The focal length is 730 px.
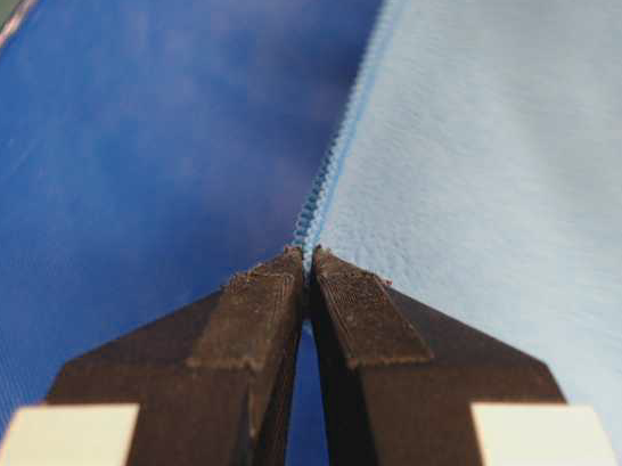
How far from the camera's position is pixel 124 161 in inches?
10.10

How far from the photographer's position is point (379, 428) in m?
0.080

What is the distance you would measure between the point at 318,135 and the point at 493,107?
61mm

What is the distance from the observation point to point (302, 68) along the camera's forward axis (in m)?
0.271

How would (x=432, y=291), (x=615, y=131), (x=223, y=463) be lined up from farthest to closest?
(x=615, y=131)
(x=432, y=291)
(x=223, y=463)

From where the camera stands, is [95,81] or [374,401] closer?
[374,401]

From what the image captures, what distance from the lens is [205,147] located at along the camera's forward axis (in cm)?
25.8

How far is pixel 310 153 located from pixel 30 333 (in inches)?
4.40

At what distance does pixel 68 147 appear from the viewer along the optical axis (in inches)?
10.20

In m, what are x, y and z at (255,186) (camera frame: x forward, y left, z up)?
(0.252, 0.019, 0.016)

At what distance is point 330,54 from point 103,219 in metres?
0.104

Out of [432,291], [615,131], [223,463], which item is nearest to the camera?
[223,463]

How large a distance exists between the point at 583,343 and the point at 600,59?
10.6 cm

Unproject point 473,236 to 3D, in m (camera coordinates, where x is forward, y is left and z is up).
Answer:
(0.228, -0.051, -0.001)

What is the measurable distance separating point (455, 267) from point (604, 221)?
5.5 cm

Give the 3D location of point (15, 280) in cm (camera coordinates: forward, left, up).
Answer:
(23.8, 9.8, -1.6)

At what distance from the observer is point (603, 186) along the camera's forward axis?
243 mm

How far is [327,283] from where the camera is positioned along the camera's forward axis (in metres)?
0.134

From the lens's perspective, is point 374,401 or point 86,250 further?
point 86,250

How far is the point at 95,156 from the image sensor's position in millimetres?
257

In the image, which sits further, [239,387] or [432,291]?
[432,291]

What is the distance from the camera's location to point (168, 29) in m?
0.280

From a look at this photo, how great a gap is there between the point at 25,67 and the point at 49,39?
1.5 centimetres
